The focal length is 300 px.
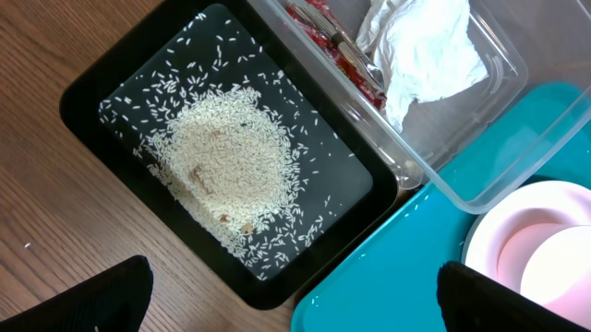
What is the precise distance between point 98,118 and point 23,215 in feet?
0.414

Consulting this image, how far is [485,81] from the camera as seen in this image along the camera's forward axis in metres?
0.317

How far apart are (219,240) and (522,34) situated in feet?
1.278

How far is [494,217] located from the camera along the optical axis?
327 mm

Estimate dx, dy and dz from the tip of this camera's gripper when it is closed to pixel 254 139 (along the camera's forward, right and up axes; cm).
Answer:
(21.1, -4.2, 6.2)

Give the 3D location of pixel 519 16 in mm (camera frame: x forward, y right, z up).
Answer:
(315, 236, 160)

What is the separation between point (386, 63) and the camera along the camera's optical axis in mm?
273

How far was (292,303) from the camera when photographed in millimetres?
333

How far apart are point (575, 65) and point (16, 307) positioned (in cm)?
64.8

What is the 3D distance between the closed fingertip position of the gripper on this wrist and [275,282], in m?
0.244

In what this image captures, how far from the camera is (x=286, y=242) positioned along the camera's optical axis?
32.1 centimetres

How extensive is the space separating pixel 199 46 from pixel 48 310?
0.278 m

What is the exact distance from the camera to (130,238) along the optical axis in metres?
0.311

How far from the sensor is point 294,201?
31.7 centimetres

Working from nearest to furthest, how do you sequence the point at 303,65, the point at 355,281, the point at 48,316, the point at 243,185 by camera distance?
the point at 48,316
the point at 303,65
the point at 243,185
the point at 355,281

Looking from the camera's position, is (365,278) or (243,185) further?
(365,278)

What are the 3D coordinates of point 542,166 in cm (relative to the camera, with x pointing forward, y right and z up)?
(33.8, 28.0, 0.1)

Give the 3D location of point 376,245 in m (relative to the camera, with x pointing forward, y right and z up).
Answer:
(0.329, 0.088, -0.087)

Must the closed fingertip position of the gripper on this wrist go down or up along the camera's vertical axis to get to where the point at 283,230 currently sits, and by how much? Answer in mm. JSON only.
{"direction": "down", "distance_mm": 33}

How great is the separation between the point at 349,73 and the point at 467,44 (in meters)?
0.140

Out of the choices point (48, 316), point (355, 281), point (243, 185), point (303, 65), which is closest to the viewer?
point (48, 316)

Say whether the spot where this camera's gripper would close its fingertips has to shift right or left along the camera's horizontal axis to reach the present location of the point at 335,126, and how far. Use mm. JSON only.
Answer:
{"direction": "right", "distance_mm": 41}

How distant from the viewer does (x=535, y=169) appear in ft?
1.053

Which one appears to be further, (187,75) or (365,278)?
(365,278)

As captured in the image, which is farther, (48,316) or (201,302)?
(201,302)

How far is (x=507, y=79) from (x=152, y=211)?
1.274 ft

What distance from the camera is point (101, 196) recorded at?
304 millimetres
